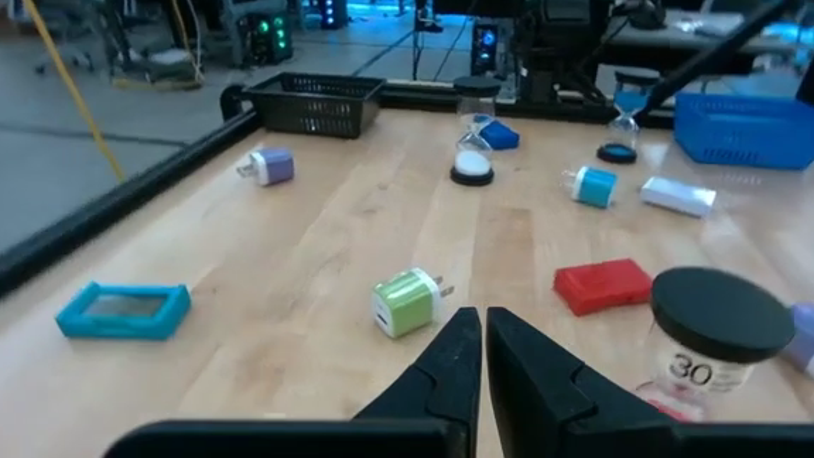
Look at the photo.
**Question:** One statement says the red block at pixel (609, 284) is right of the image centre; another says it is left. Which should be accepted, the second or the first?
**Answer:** The first.

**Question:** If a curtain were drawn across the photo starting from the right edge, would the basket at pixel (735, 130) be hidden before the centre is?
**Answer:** Yes.

